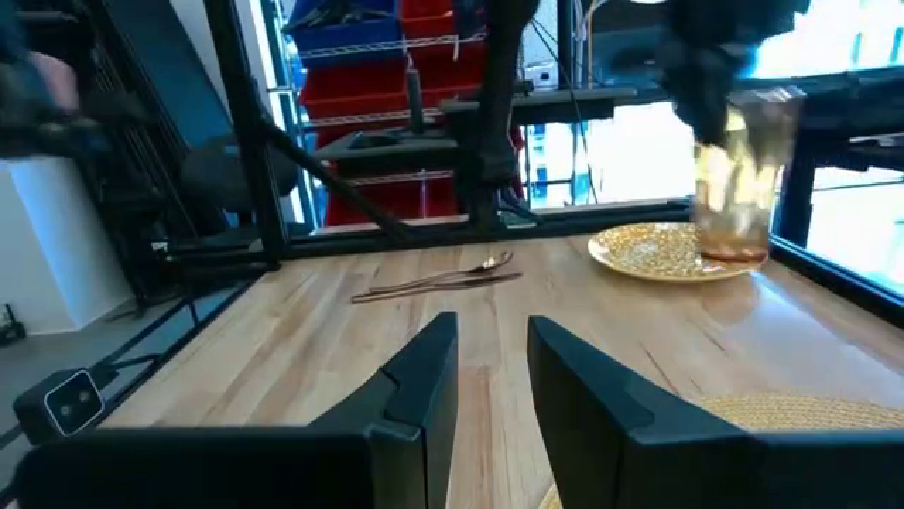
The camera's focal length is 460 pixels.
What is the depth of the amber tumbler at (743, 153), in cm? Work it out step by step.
Real size ≈ 19.7 cm
Opposite edges: (723, 260), (755, 90)
Size in pixels = sqrt((755 - 723)^2 + (260 - 90)^2) = 173 px
Distance from the camera = focal length * real size / size in pixels = 460 * 19.7 / 173 = 52.4 cm
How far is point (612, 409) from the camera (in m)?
0.063
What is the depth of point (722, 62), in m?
0.374
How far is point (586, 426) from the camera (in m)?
0.071
